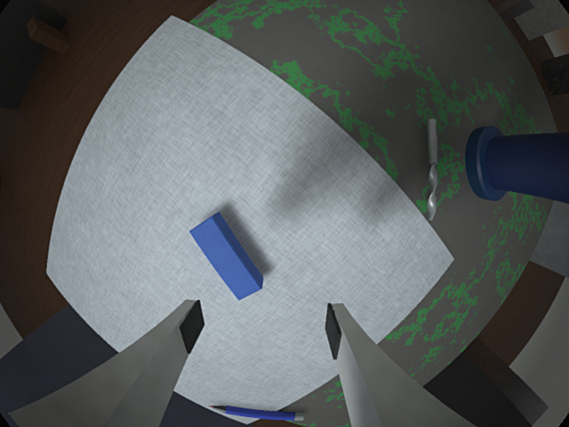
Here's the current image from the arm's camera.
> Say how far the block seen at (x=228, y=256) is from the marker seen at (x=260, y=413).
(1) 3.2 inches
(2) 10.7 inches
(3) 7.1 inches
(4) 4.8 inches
(2) 10.7 inches
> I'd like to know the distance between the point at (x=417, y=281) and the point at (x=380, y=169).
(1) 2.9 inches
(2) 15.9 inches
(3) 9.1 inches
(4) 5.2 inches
(4) 5.2 inches
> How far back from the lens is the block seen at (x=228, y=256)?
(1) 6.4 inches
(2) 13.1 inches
(1) 6.4 inches
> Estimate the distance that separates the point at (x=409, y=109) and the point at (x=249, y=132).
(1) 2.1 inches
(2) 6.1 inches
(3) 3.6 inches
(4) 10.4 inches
(2) 6.1 inches
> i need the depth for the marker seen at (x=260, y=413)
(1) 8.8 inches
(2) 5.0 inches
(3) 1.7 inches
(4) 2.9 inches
(1) 8.8 inches
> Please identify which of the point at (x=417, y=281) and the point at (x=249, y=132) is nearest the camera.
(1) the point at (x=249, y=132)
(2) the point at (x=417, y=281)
(1) the point at (x=249, y=132)
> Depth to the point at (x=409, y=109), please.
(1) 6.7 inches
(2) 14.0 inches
(1) 6.7 inches
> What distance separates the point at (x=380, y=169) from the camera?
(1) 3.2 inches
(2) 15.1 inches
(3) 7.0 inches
(3) 7.0 inches
